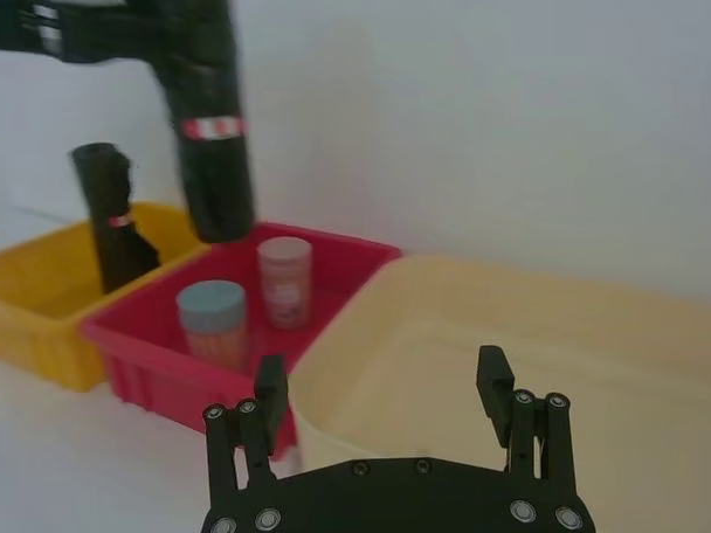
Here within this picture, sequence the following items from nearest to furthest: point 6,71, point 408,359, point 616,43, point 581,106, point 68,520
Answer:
point 68,520 → point 616,43 → point 581,106 → point 408,359 → point 6,71

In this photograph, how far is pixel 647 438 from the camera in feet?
1.117

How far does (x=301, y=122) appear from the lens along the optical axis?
477 millimetres

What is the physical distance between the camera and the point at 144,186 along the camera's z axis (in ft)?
1.979

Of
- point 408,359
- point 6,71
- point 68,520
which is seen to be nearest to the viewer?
point 68,520

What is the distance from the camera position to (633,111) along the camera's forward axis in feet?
1.155

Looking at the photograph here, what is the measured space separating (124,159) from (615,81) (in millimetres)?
445

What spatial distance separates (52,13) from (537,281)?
0.391m

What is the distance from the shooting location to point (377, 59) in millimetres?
419

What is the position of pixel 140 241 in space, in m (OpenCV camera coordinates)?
(-0.233, -0.027, 0.500)

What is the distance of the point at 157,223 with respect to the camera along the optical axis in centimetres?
57.4

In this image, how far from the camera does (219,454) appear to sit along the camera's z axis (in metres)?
0.137

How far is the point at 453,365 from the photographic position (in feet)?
1.367

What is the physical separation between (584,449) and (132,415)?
0.342m

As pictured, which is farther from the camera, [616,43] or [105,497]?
[616,43]

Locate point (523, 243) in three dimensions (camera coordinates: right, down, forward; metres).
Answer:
(0.160, -0.022, 0.434)

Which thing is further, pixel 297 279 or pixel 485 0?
pixel 297 279

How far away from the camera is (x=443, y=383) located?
0.396m

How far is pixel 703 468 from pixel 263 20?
0.525 metres

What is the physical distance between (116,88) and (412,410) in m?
0.508

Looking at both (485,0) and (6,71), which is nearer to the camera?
(485,0)

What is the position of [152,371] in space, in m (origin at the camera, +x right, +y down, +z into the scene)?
(-0.138, 0.072, 0.315)

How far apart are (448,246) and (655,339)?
0.201 meters
